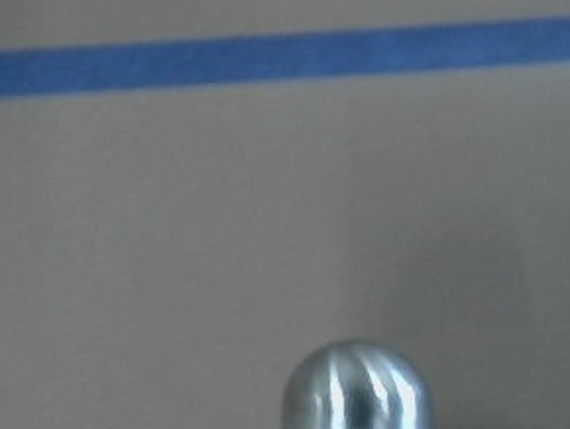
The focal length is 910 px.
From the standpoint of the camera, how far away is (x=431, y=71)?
194 mm

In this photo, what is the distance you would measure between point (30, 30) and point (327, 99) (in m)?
0.064

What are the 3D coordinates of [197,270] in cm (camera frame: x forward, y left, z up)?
(18.7, 1.8, -1.1)

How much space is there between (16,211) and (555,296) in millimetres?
112

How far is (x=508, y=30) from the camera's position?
0.195 metres

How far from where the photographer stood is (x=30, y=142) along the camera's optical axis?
0.189 m

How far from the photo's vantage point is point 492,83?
194 millimetres

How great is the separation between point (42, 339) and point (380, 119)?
83mm

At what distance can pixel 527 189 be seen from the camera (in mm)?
191

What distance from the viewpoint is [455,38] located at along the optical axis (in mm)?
195

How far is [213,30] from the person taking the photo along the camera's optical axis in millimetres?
193

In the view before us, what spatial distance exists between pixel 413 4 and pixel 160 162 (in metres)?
0.064

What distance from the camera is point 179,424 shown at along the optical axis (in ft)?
0.596

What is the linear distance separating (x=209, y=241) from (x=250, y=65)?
0.124 ft

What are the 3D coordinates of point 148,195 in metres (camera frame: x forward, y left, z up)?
(0.188, 0.028, 0.004)

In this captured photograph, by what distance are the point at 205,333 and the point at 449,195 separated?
0.058 m

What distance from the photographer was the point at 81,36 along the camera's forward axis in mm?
192

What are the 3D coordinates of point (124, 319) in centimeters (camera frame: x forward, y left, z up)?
(18.5, 3.2, -2.1)
